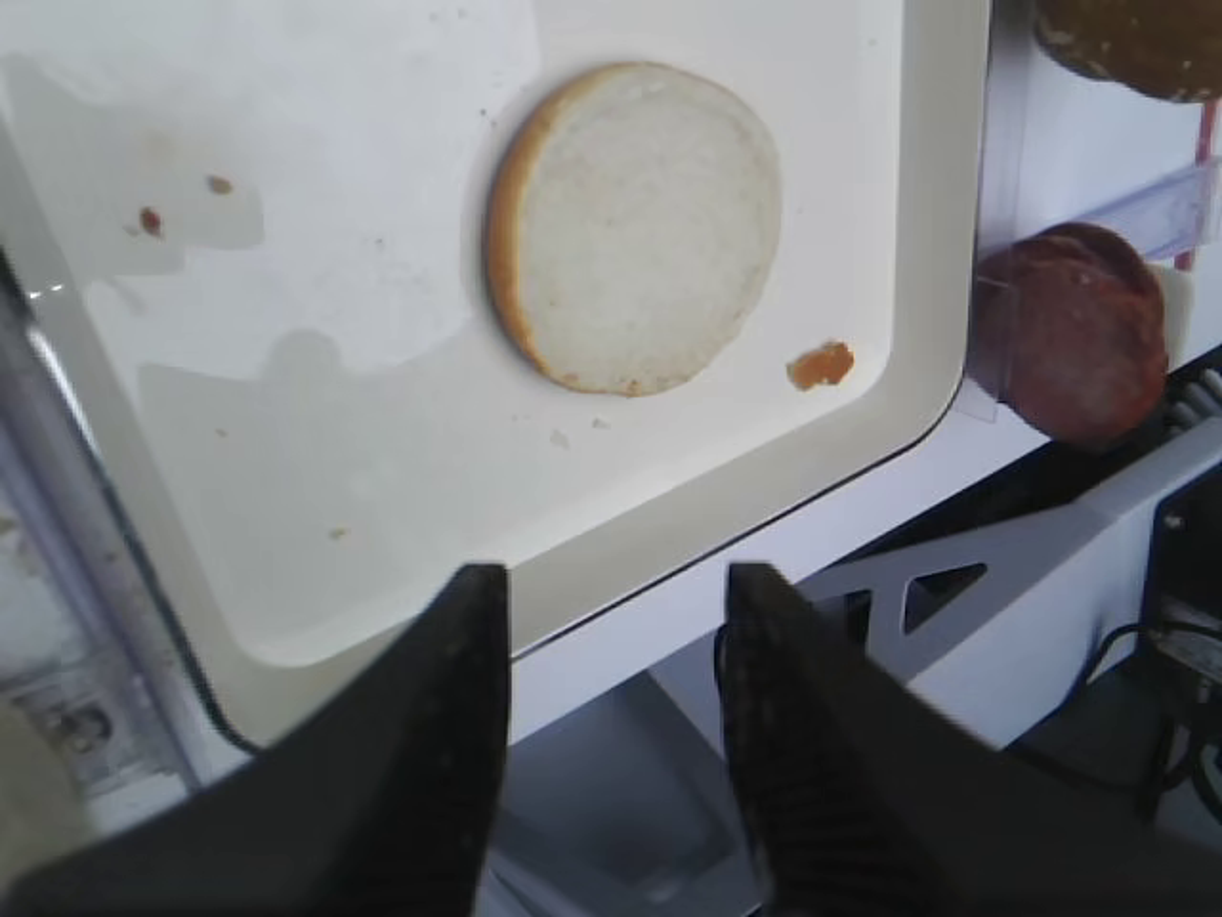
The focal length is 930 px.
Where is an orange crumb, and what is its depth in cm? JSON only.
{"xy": [821, 365], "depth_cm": 31.1}
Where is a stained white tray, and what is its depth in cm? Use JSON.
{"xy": [346, 383], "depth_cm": 22.3}
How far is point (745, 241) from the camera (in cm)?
26.1
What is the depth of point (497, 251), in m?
0.223
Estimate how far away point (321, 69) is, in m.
0.194
